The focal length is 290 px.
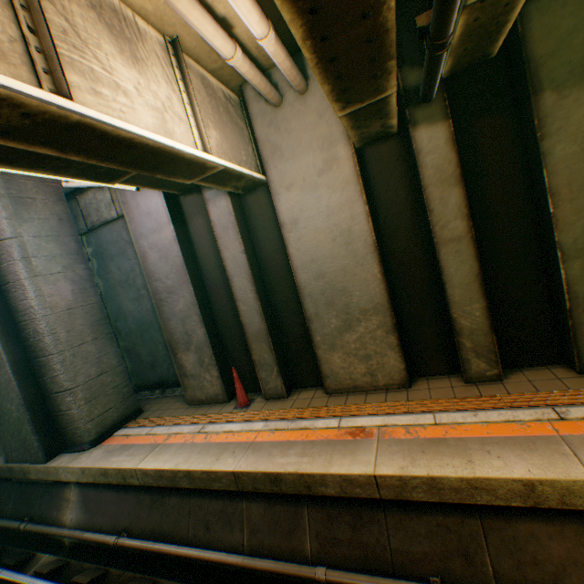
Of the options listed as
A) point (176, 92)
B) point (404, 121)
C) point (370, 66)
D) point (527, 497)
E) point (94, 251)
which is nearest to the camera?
point (370, 66)

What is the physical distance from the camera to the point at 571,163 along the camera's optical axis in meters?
3.75

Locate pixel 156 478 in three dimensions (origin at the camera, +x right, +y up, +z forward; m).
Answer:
(-2.24, -3.08, 4.82)

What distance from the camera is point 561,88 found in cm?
364

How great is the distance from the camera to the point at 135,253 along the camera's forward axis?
301 inches

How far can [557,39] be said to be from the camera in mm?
3564

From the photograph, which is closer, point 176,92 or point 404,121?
point 176,92

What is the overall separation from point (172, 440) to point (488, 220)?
6.62 m

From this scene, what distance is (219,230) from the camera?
566 centimetres

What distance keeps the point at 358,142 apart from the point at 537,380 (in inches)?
176

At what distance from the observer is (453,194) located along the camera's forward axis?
4.25 m

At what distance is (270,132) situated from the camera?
4973 mm

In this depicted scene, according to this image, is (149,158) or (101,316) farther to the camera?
(101,316)

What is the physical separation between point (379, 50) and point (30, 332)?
7.52m

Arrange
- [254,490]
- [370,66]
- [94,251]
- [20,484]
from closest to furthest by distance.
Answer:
[370,66], [254,490], [20,484], [94,251]

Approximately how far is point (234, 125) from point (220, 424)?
17.6 ft

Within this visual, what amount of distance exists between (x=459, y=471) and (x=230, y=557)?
3215 millimetres

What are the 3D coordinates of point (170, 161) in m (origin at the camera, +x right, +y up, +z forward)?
(-1.41, 1.50, 3.37)

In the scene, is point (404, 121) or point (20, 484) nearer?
point (404, 121)

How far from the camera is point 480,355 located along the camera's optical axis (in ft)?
14.9

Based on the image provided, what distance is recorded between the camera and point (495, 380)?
455 cm

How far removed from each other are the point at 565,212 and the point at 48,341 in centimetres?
901

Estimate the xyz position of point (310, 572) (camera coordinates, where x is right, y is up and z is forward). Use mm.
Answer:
(224, -3360, 3496)
